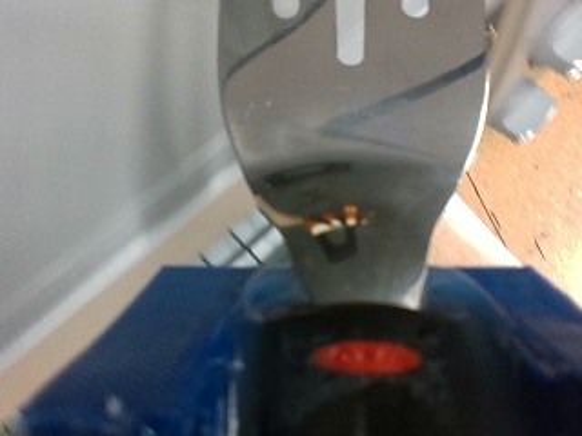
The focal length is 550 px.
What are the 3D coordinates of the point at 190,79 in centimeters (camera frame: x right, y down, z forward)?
(-3.1, -3.9, 15.8)

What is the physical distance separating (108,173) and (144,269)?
0.028 meters

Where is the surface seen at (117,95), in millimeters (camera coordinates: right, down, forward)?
(-51, -34, 155)

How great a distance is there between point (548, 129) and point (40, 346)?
0.424 metres

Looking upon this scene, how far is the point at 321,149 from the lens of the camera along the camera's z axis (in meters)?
0.093

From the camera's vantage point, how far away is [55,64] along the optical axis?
15.3cm

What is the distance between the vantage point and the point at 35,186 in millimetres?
146

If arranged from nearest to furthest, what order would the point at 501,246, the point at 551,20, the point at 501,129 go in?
the point at 551,20
the point at 501,129
the point at 501,246

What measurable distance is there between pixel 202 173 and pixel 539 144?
37.2 cm

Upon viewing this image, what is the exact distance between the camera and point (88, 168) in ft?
0.487

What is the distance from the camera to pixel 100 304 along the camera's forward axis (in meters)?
0.149

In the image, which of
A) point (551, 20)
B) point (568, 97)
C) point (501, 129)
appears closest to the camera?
point (551, 20)

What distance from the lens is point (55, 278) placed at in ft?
0.462

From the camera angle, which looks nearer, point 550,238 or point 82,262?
point 82,262

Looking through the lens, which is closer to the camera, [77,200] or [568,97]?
[77,200]

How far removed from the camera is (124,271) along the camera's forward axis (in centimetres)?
14.7

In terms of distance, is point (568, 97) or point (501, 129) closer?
point (501, 129)

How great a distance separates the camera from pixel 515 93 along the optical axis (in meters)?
0.313

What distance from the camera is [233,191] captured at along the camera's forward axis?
0.158 metres

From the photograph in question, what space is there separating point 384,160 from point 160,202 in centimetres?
7.6

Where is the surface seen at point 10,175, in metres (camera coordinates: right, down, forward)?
(-0.076, -0.011, 0.146)

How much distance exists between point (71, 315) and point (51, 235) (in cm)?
2.1
